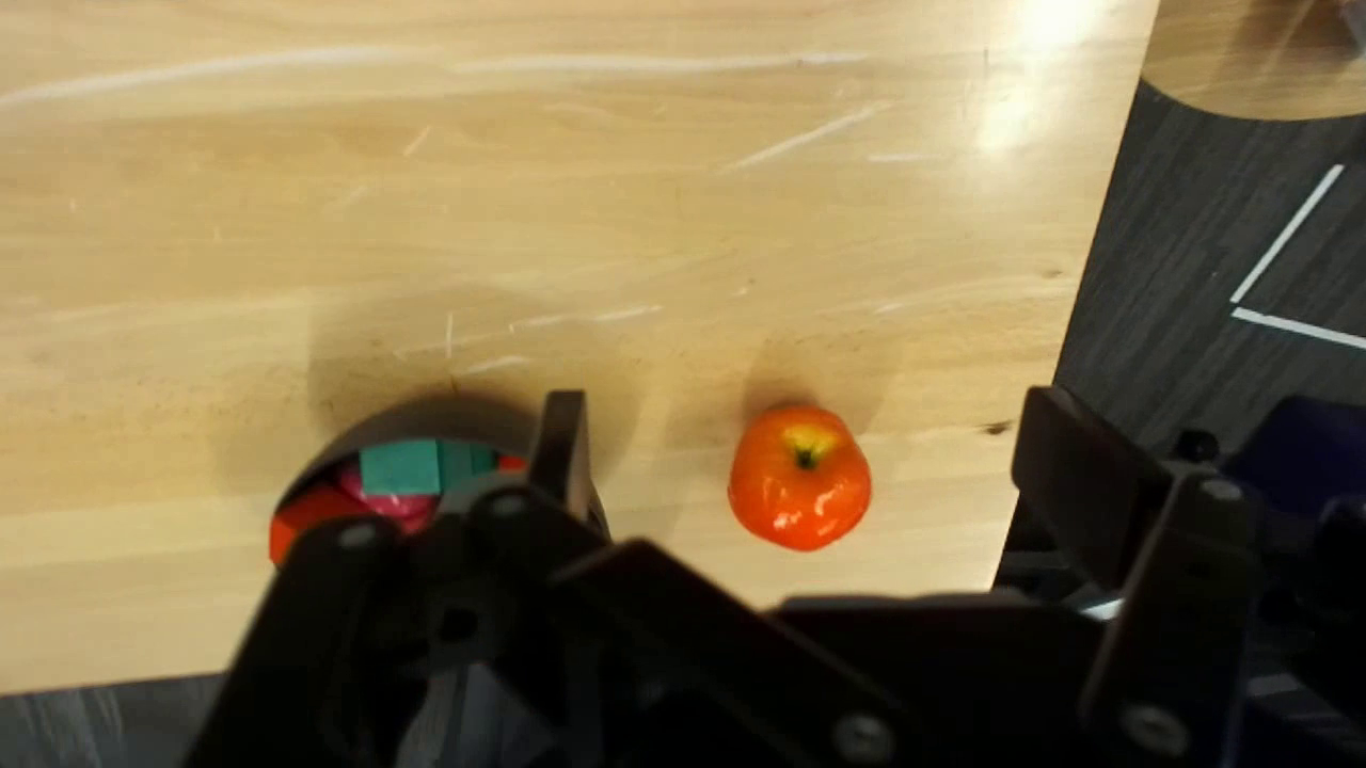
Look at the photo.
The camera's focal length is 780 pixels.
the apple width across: 7.8 centimeters
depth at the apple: 41.4 centimeters
